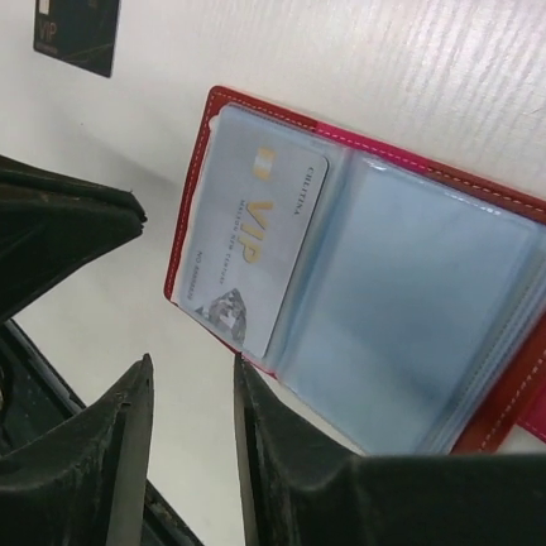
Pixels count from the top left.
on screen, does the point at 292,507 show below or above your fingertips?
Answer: below
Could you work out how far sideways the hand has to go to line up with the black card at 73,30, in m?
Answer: left by 0.070 m
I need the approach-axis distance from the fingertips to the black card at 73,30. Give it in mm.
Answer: 212 mm
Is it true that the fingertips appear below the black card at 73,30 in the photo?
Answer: yes
